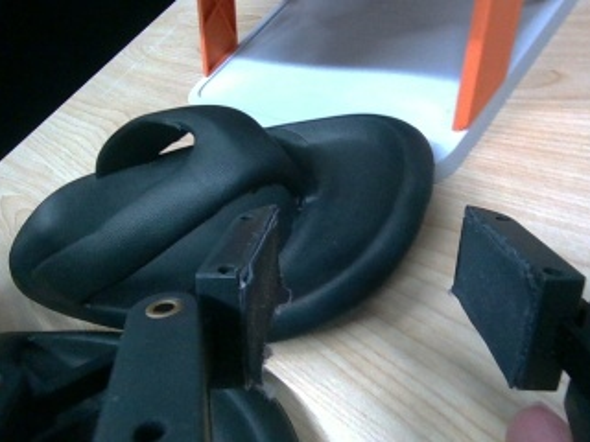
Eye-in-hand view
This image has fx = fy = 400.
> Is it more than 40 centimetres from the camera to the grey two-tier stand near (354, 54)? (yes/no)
No
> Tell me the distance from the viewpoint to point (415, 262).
Around 16.6 centimetres
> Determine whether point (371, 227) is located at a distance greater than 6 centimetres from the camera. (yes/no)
Yes
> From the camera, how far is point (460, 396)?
Around 13.0 centimetres
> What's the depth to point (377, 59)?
Around 24.5 centimetres
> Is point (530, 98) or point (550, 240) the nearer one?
Point (550, 240)
